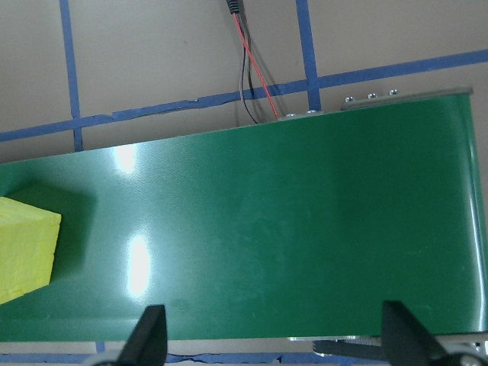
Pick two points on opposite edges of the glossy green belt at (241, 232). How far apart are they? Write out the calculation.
Actual span ≈ 14.8 cm
Opposite edges: (239, 128), (244, 337)
Span in pixels = √((244 − 239)² + (337 − 128)²) = 209 px
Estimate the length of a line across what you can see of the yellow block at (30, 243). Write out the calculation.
Actual span ≈ 6.5 cm
Opposite edges: (30, 206), (30, 290)
Span in pixels = 290 − 206 = 84 px
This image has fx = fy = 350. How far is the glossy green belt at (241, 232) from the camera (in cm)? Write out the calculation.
Depth = focal length × actual span / span in pixels = 350 × 14.8 / 209 = 24.8 cm
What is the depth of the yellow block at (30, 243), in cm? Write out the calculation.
Depth = focal length × actual span / span in pixels = 350 × 6.5 / 84 = 27.1 cm
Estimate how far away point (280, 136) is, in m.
0.248
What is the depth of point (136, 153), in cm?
27.1
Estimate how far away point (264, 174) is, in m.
0.250
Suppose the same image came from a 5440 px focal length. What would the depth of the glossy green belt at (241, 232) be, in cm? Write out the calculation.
Depth = focal length × actual span / span in pixels = 5440 × 14.8 / 209 = 385.2 cm
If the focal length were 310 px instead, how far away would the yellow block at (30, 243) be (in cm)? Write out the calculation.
Depth = focal length × actual span / span in pixels = 310 × 6.5 / 84 = 24.0 cm
